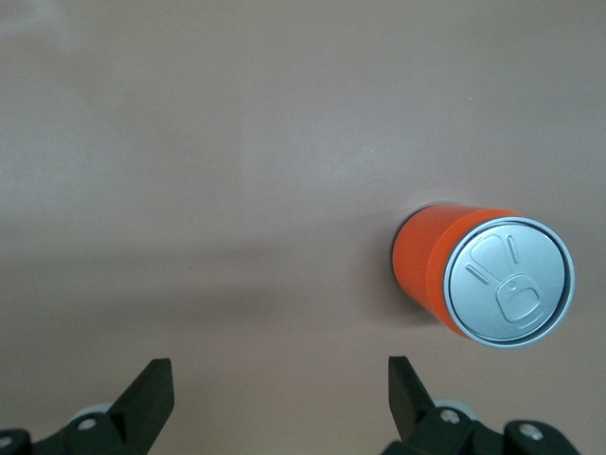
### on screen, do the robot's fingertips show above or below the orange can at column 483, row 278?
below

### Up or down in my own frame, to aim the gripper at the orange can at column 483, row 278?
down

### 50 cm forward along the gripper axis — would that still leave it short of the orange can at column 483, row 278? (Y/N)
N

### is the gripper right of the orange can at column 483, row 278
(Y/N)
N

